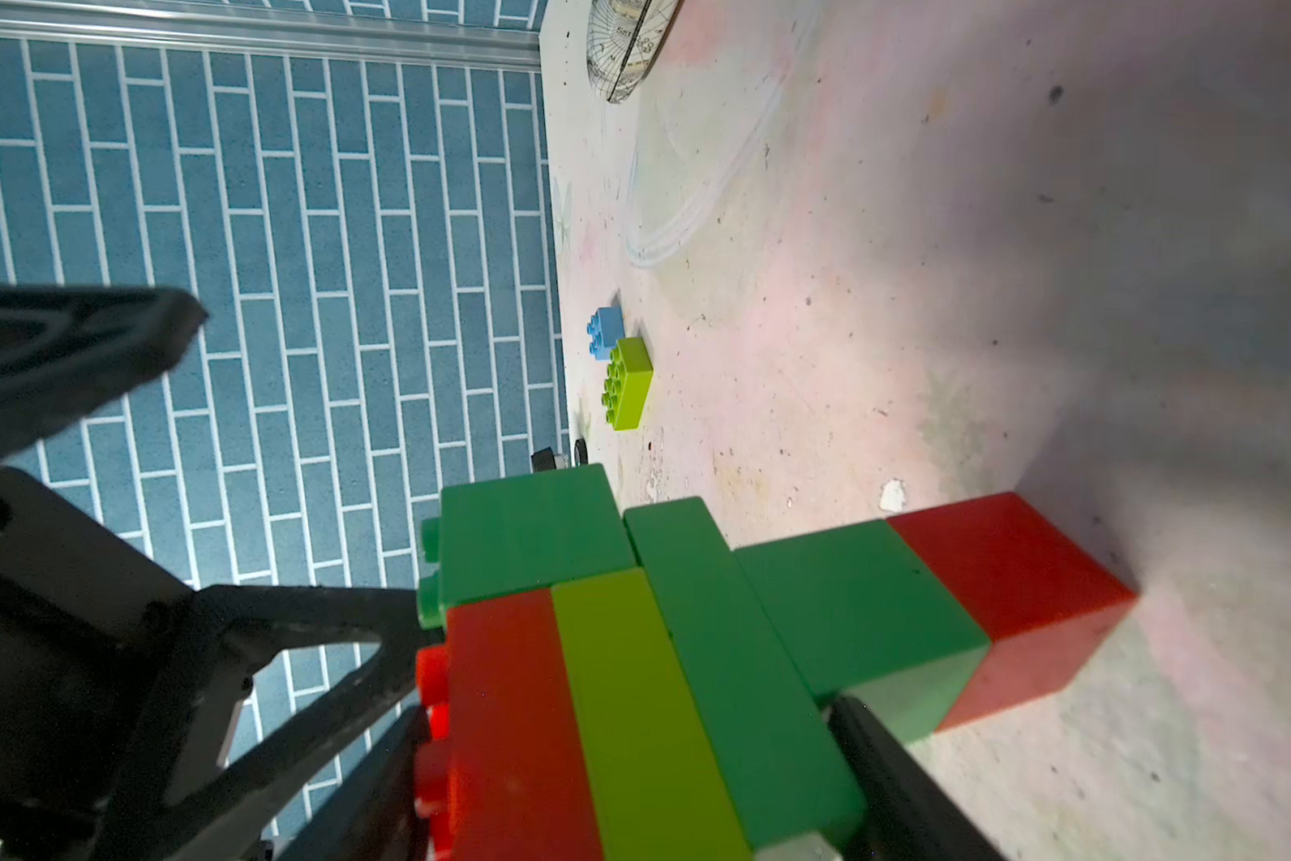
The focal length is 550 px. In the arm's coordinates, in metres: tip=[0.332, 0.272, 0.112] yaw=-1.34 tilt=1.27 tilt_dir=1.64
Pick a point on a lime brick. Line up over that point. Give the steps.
Lime brick: at (628, 385)
Spot straight below the gripper: (1062, 607)
Gap right in the picture ≈ -0.275 m
Gap up in the picture ≈ -0.023 m, ignoring height (the point only appears above the landing spot because of the viewpoint)
Picture right, in the arm's axes = (cos(yaw), sin(yaw)) = (cos(-1.34), sin(-1.34)) = (0.229, -0.973)
Picture up, in the arm's axes = (-sin(yaw), cos(yaw)) = (0.973, 0.229)
Move = gap right × picture right + gap up × picture up = -0.275 × (0.229, -0.973) + (-0.023) × (0.973, 0.229) = (-0.085, 0.262) m
New position = tip + move = (0.332, 0.272) + (-0.085, 0.262) = (0.247, 0.534) m
Length of the move = √((-0.085)² + 0.262²) = 0.275 m
Lined up before the move (within 0.02 m)? 0.275 ≥ 0.02, so no
